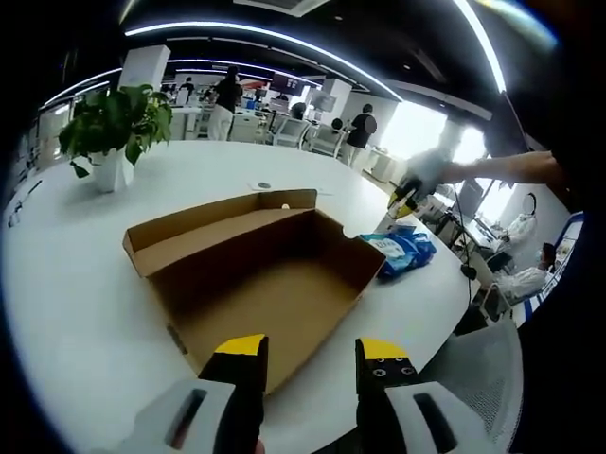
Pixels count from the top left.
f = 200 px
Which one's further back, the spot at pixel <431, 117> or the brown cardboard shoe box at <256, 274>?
spot at pixel <431, 117>
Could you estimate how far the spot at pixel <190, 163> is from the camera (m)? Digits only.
0.56
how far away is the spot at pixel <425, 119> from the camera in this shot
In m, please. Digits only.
3.38
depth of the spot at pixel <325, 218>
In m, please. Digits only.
0.34
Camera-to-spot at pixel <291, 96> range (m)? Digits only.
2.71
